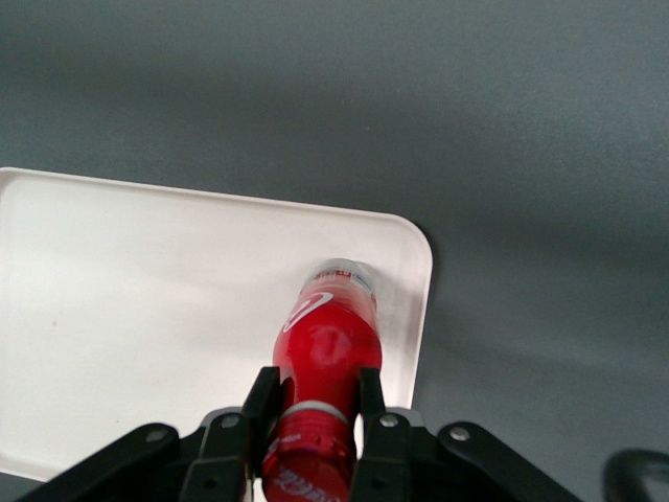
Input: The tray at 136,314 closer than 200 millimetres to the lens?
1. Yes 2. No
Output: 2.
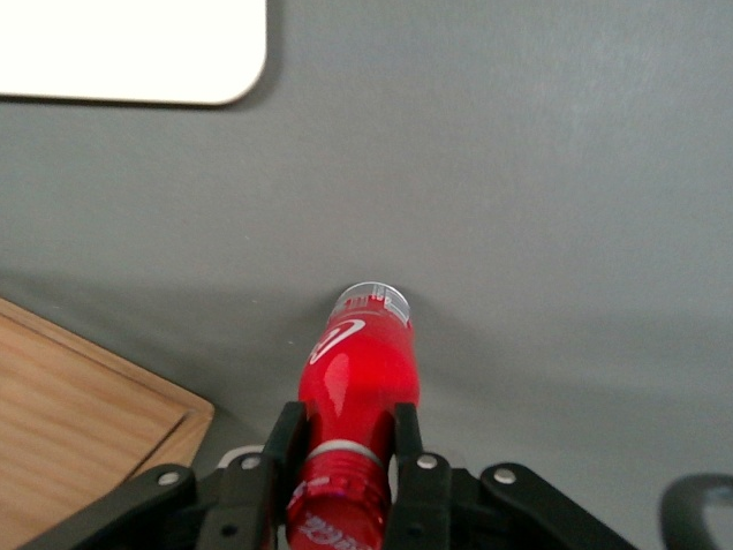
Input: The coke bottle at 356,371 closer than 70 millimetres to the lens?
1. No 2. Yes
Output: 1.
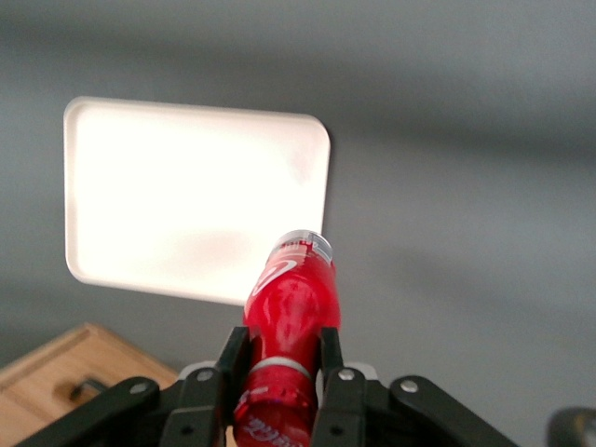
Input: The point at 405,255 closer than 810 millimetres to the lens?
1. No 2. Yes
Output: 2.
